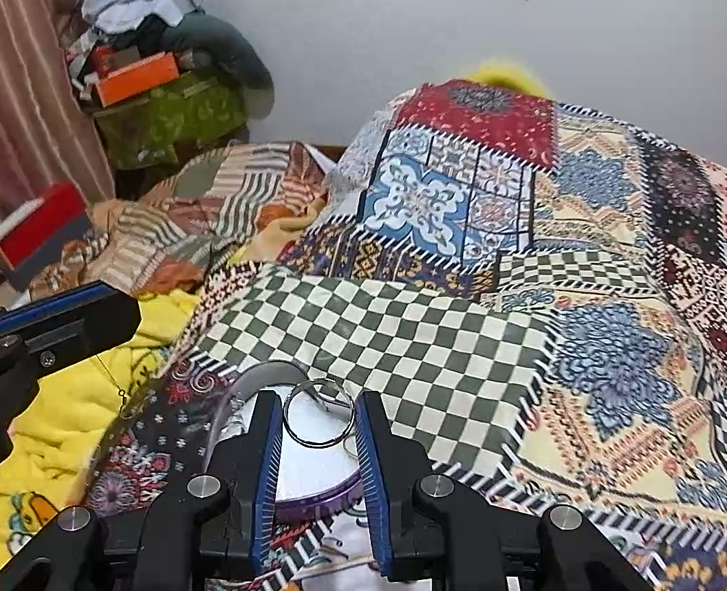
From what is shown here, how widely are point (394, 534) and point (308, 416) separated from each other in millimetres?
186

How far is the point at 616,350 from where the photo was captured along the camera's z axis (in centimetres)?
25.2

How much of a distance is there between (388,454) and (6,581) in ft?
0.275

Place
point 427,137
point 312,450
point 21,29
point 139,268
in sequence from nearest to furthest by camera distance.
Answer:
point 312,450 → point 427,137 → point 139,268 → point 21,29

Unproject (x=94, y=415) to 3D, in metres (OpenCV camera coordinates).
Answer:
(-0.262, 0.120, 0.347)

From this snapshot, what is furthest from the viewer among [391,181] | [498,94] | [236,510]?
[498,94]

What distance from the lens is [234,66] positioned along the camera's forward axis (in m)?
1.327

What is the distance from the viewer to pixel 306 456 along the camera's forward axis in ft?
0.749

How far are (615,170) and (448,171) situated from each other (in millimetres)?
257

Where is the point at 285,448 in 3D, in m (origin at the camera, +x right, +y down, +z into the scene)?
(-0.044, 0.089, 0.232)

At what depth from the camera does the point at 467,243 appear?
0.490 meters

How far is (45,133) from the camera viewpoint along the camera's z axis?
47.51 inches

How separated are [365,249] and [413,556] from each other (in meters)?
0.417

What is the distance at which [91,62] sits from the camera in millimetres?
1193

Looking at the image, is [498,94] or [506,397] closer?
[506,397]

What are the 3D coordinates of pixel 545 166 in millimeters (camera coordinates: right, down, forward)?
(261, -179, 544)

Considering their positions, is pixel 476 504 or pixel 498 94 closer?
pixel 476 504

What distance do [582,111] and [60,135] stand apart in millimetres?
1700

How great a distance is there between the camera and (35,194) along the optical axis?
128.1 cm

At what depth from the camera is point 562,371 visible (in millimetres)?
240

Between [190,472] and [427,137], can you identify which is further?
[427,137]

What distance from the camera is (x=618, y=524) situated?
172 mm

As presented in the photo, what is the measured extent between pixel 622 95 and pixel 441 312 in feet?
4.021
